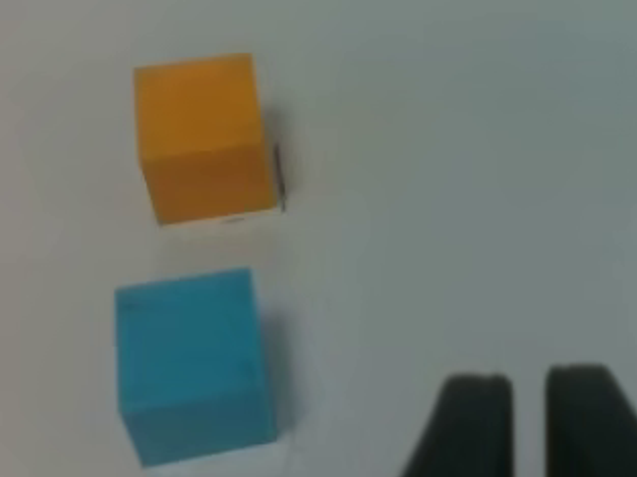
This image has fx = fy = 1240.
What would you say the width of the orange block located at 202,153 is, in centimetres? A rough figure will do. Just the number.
4

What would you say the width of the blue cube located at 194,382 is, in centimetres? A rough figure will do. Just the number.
4

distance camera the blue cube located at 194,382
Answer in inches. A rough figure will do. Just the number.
14

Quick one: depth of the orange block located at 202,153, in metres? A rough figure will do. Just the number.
0.41

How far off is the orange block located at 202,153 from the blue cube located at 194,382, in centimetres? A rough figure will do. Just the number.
8

